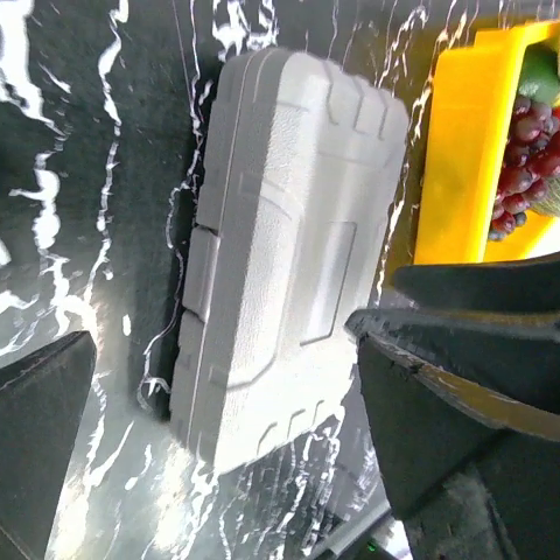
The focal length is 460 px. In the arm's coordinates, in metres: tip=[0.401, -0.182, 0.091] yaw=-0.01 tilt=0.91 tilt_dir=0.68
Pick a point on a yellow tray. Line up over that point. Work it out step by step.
Yellow tray: at (476, 78)
Going straight down, the gripper lands at: (106, 288)
Gap right in the picture ≈ 0.290 m
Gap up in the picture ≈ 0.103 m
Picture right, in the arm's axes = (cos(yaw), sin(yaw)) = (cos(-0.01), sin(-0.01)) = (1.000, -0.010)
Picture up, in the arm's axes = (-sin(yaw), cos(yaw)) = (0.010, 1.000)
Move = gap right * picture right + gap up * picture up = 0.290 * (1.000, -0.010) + 0.103 * (0.010, 1.000) = (0.291, 0.100) m
Goal = tip + move = (0.401, -0.182) + (0.291, 0.100) = (0.692, -0.082) m
Length of the move = sqrt(0.291^2 + 0.100^2) = 0.308 m
Lined up already (within 0.02 m)? 0.308 >= 0.02, so no
